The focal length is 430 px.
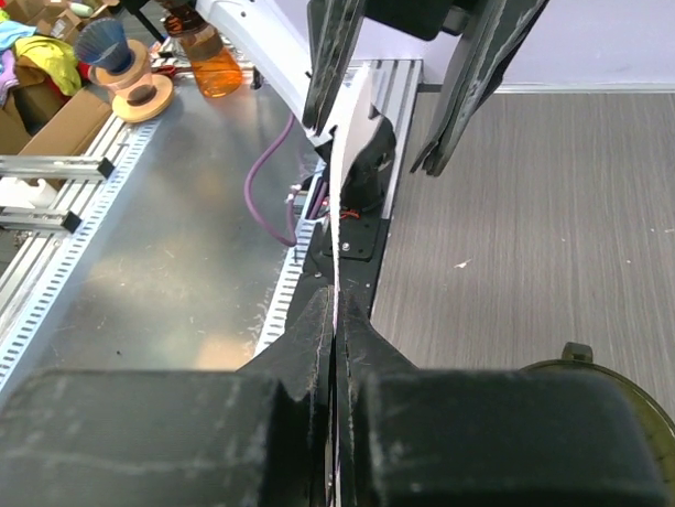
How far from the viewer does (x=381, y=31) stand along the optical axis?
2.381 feet

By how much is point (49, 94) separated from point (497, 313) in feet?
8.431

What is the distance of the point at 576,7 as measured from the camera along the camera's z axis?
60.8 centimetres

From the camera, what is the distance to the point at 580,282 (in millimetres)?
490

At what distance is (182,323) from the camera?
1.873 feet

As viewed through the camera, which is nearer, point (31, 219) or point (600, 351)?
point (600, 351)

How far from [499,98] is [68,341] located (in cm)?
72.4

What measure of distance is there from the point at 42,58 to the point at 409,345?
8.094ft

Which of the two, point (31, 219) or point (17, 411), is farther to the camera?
point (31, 219)

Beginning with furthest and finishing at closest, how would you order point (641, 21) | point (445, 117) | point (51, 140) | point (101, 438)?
point (51, 140) > point (641, 21) > point (445, 117) > point (101, 438)

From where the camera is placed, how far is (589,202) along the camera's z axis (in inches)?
21.33

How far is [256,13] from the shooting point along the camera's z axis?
43.3 cm

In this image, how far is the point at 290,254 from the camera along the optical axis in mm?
593

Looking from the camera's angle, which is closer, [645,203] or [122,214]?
[645,203]

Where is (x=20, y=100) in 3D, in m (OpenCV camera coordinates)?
(-1.579, -0.759, 2.138)

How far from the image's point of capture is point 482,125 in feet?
2.116

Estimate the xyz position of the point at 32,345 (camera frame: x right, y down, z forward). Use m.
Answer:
(-0.425, 0.128, 0.601)

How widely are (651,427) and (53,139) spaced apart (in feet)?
4.127

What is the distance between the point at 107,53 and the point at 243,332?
21.08 inches

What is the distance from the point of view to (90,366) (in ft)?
1.851

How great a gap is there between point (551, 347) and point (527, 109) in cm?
37.2

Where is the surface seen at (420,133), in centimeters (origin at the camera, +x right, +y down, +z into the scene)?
(12.8, -18.5, 66.4)

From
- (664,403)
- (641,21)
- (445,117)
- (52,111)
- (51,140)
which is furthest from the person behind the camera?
(52,111)
